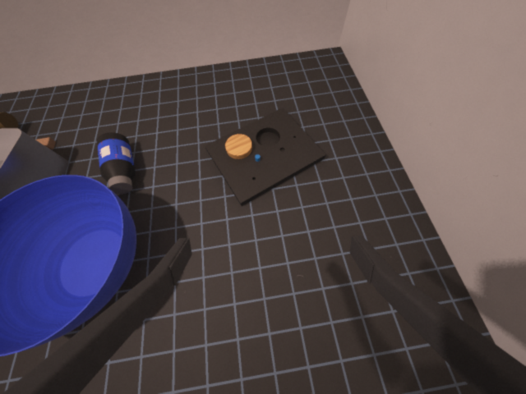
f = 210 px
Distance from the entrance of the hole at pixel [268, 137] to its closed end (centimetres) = 1.2
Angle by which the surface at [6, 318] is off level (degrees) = 62
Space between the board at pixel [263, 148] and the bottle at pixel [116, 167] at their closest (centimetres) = 11.7
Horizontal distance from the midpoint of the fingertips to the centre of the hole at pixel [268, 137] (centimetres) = 22.2
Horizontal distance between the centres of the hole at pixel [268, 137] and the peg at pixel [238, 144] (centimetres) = 5.4
